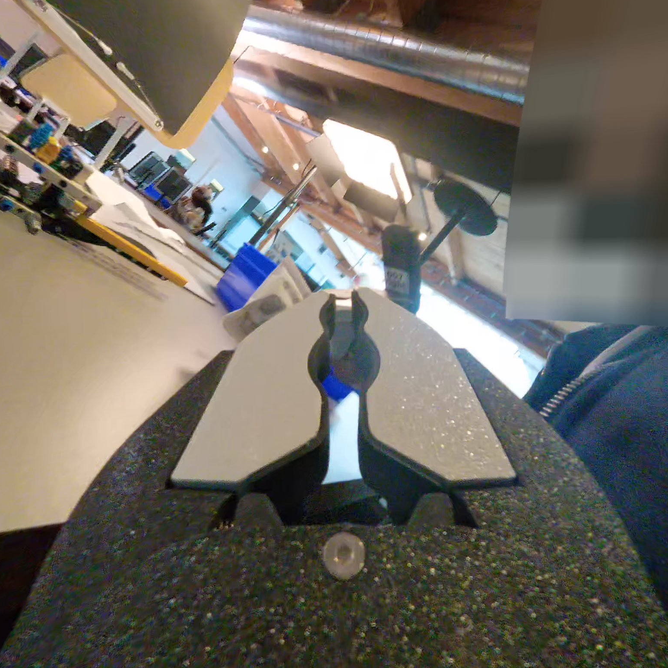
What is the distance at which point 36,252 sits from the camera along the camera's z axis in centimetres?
22.3

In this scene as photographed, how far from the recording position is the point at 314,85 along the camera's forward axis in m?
3.822

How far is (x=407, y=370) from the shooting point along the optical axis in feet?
0.288

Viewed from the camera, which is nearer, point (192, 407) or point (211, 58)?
point (192, 407)

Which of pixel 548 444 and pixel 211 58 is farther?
pixel 211 58

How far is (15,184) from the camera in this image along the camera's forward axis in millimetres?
252

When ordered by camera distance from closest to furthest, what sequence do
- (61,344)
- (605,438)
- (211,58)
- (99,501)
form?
(99,501) → (61,344) → (605,438) → (211,58)

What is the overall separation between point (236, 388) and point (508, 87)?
2550 millimetres

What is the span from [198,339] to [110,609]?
28.4 cm

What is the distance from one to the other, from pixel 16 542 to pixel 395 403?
9.4 cm

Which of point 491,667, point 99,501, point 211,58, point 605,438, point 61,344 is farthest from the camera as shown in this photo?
point 211,58

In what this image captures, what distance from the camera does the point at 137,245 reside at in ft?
1.285

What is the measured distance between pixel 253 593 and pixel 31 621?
3.0 centimetres

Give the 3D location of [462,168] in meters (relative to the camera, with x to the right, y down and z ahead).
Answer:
(0.971, -1.248, 2.513)

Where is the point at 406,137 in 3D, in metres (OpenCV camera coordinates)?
(0.624, -1.679, 2.869)

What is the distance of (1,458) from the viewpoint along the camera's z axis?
0.100 metres

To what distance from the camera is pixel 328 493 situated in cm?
24.1

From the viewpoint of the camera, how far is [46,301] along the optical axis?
18.5cm

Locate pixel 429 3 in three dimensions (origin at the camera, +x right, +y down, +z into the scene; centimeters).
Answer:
(75.3, -258.8, 257.5)

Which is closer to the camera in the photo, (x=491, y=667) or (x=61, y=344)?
(x=491, y=667)

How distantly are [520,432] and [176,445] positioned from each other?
7.0cm

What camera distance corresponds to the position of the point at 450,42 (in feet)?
6.828
